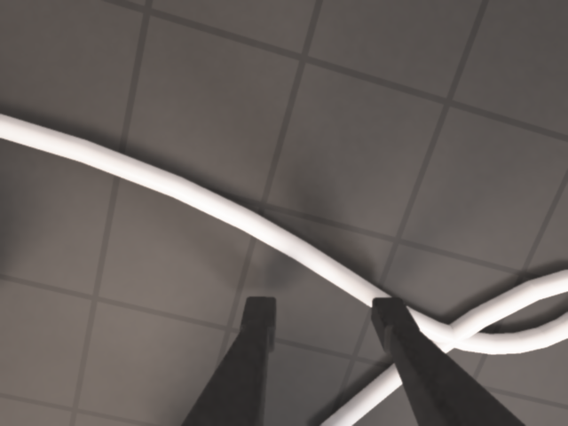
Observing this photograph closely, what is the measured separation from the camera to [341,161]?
0.432 feet

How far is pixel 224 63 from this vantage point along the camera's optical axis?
0.403 feet

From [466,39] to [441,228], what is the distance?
59 millimetres

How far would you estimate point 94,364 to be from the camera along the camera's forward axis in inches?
5.82

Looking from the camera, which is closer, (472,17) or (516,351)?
(472,17)

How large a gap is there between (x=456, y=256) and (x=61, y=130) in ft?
0.44

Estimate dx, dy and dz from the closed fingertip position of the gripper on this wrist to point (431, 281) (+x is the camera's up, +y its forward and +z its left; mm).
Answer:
(7, 11, -39)

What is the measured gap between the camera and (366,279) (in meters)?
0.14

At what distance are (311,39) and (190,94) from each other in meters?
0.04

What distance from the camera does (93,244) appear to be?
0.447 feet

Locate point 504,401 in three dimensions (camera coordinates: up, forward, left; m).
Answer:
(-0.072, 0.158, -0.084)

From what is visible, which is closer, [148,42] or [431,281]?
[148,42]

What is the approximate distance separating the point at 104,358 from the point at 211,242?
59 mm

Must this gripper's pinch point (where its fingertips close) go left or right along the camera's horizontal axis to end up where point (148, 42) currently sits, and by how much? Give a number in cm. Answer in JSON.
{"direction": "left", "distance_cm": 5.2}

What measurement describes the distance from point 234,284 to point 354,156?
0.193 feet

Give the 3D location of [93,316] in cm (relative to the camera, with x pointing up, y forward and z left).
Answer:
(-3.6, 14.3, 6.6)

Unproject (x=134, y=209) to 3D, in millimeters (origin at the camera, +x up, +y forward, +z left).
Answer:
(1, 134, 48)

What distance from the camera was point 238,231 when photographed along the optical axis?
13.7cm

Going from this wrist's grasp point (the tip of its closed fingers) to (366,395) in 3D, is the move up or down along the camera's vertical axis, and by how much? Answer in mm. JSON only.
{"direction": "down", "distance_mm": 35}

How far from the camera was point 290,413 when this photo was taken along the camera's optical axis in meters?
0.16

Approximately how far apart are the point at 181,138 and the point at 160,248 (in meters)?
0.04

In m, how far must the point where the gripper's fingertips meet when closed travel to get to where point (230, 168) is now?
0.05

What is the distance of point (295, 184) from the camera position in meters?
0.13

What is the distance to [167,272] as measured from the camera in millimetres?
140
